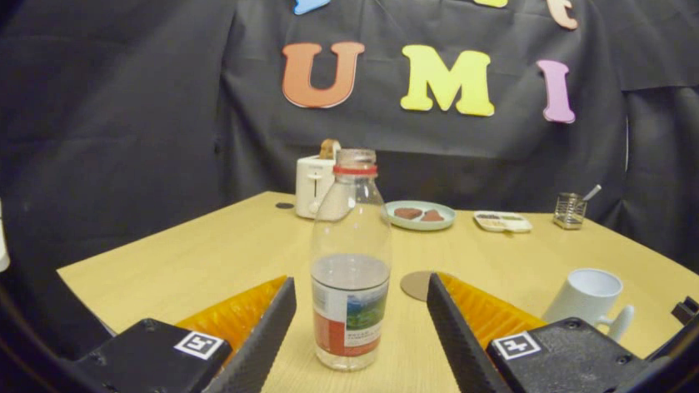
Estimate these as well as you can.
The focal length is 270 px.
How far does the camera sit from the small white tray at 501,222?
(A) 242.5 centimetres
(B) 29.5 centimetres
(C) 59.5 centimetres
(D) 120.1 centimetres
C

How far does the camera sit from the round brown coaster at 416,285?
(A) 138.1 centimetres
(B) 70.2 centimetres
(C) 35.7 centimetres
C

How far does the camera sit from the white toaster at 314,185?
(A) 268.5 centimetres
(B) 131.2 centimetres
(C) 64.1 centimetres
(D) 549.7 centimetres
C

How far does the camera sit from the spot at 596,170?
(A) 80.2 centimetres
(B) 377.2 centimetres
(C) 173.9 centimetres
A

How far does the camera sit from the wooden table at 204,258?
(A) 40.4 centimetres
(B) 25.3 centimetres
A

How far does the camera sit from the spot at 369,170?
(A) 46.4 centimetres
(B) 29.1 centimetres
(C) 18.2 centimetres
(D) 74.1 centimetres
C

